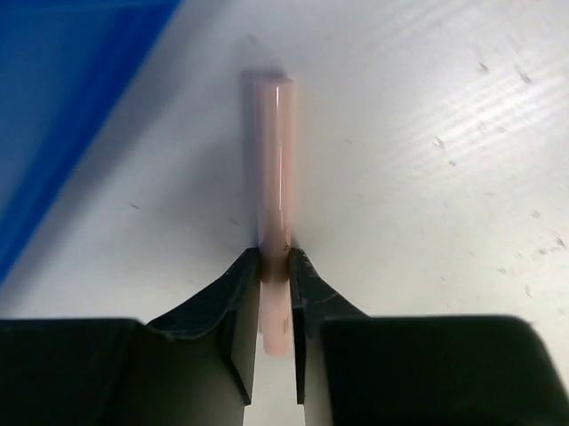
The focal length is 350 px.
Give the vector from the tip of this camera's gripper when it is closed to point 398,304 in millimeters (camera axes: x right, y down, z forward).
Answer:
(57, 24, 11)

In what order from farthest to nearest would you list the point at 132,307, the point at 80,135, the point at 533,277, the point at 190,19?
the point at 132,307, the point at 533,277, the point at 80,135, the point at 190,19

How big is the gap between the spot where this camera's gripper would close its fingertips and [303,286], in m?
0.052

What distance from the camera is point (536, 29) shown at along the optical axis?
0.320 ft

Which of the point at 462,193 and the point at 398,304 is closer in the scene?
the point at 462,193

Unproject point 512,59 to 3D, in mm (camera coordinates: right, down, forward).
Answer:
(67, -47, 102)

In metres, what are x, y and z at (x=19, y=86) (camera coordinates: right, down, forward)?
(-0.089, -0.044, 0.114)

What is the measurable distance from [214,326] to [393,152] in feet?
0.281

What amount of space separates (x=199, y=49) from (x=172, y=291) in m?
0.111

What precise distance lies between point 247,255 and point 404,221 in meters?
0.062

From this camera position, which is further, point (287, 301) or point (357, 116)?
point (287, 301)

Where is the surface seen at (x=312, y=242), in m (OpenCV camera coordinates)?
(0.011, 0.010, 0.145)

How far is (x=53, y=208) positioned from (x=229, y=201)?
0.077m

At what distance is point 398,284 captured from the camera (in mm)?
153

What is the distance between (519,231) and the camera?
0.133 meters

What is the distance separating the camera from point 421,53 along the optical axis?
103 millimetres

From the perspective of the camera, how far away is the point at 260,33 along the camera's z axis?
104mm

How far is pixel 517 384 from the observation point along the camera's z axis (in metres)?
0.029

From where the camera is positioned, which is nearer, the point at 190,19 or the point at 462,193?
the point at 190,19

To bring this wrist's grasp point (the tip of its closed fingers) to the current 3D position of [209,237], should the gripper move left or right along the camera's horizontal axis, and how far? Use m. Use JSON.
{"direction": "left", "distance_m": 0.027}

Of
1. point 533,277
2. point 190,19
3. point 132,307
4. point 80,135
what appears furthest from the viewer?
point 132,307

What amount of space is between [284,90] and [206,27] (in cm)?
3.0

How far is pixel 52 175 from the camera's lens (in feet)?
0.438

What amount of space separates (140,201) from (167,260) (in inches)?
1.21

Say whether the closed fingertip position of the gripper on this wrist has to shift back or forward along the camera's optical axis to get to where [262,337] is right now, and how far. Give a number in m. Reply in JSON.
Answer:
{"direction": "forward", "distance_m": 0.033}

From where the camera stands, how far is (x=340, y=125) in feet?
0.385

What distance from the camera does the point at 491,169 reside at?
0.398ft
